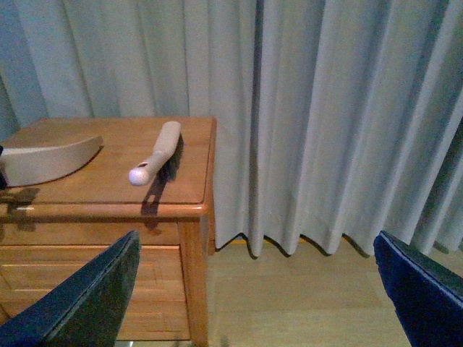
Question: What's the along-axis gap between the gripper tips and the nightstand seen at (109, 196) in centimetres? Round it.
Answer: 32

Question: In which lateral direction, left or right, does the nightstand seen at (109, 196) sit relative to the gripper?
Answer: left

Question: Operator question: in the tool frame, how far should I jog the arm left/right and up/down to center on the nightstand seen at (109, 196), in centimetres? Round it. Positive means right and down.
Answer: (-21, 19)

